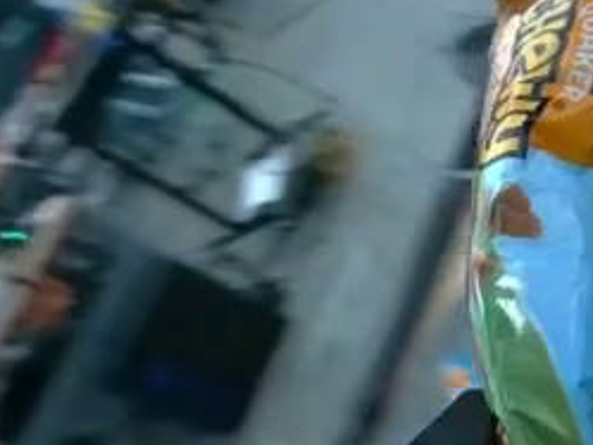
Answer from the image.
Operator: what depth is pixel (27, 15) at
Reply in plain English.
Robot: 10.1 ft from the camera.
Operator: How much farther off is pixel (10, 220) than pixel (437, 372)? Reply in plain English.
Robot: I'd say 8.3 ft.
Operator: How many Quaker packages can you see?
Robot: You can see one Quaker package.
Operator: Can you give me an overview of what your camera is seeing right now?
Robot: A shiny, colorful Quaker Chewy wrapper is close to the camera along the right side. Behind it is a grey surface with dark, cluttered shapes, a bright white spot and a small green glow on the left. Most of the background is too blurred to make out in detail.
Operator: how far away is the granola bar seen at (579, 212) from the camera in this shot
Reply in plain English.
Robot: Estimated at 0.3 ft.
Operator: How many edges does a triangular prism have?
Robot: A triangular prism has nine edges.
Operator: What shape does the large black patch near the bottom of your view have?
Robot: It looks roughly like a tilted four-sided block, though its edges are blurred.
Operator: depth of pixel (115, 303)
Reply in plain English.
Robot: 8.9 ft or so.
